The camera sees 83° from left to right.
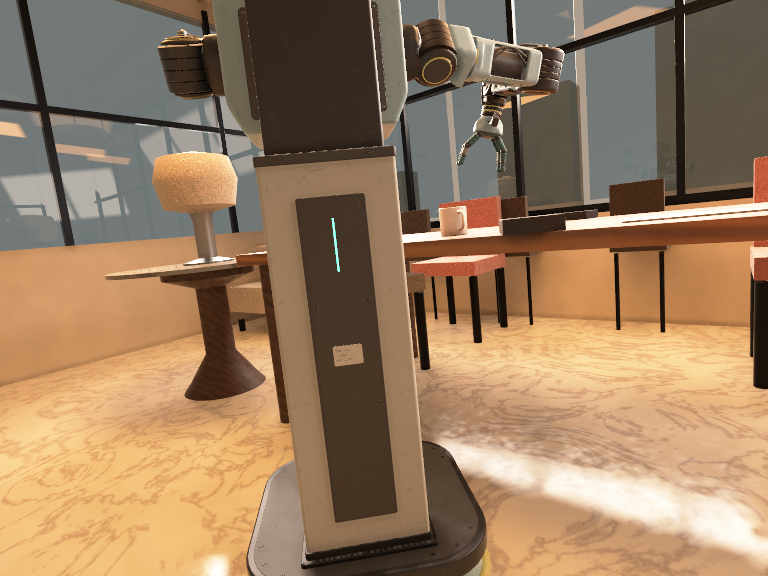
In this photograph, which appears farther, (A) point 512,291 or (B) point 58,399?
(A) point 512,291

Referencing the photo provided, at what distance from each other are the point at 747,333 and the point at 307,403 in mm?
2782

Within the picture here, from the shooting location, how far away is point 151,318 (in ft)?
12.069

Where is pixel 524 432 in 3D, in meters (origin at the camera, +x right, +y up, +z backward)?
(0.514, -0.528, -1.583)

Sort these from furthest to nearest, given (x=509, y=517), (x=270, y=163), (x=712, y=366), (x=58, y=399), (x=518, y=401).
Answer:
(x=58, y=399) → (x=712, y=366) → (x=518, y=401) → (x=509, y=517) → (x=270, y=163)

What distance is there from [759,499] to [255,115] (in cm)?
150.3

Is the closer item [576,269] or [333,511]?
[333,511]

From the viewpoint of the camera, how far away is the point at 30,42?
118.76 inches

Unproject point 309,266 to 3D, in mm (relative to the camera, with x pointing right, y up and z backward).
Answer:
(-114, 33, -662)

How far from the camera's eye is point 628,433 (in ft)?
4.930

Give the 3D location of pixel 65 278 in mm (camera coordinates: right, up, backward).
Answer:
(-2355, 70, -3202)

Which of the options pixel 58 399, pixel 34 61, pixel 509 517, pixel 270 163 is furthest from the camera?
pixel 34 61

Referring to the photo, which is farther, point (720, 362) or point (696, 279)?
point (696, 279)

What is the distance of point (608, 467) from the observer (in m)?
1.319

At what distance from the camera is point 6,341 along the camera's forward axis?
9.654 ft

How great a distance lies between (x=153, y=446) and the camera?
1781mm

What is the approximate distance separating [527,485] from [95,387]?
2619mm

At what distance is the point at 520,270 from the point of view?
333.9 cm

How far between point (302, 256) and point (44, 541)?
1.289 m

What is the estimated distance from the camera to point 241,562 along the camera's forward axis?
108.1cm

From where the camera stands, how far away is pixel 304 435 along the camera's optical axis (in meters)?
0.696

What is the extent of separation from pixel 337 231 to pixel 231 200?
1.824 m

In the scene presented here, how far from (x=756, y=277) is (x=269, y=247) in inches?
75.80
